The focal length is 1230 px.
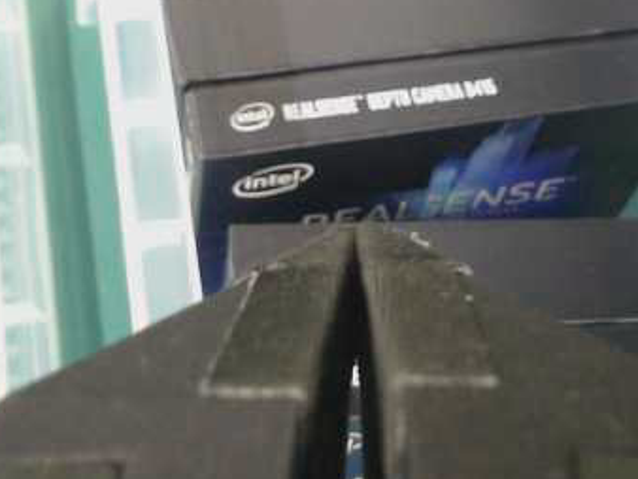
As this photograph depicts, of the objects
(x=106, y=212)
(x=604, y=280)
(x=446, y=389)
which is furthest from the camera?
(x=106, y=212)

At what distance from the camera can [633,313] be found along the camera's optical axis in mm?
301

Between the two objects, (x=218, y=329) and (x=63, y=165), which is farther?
(x=63, y=165)

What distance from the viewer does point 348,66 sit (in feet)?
1.074

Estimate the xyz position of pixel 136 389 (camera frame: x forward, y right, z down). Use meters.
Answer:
(0.090, -0.013, 0.011)

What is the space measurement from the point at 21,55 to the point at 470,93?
7.42 inches

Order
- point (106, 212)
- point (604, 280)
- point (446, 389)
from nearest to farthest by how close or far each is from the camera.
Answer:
point (446, 389) → point (604, 280) → point (106, 212)

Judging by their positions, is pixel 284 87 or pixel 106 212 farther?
pixel 106 212

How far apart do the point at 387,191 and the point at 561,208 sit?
7.1 cm

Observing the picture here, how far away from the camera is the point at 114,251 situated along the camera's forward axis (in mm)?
426

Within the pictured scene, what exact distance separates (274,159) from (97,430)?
0.232 metres

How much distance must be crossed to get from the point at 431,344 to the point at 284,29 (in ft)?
0.790

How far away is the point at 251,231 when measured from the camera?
0.296 meters

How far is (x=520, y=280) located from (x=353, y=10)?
0.090m

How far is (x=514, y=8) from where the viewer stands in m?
0.345

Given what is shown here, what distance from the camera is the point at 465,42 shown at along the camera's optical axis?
33.6 cm

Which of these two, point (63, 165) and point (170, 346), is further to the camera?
point (63, 165)

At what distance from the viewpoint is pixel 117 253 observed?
0.426 metres

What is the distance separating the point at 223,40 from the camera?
0.325 meters

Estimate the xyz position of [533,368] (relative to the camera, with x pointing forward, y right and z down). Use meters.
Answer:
(0.094, 0.016, 0.010)

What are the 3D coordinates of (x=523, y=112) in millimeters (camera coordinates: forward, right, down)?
(329, 55, -34)

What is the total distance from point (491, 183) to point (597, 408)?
0.275 m

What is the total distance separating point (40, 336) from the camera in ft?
1.296
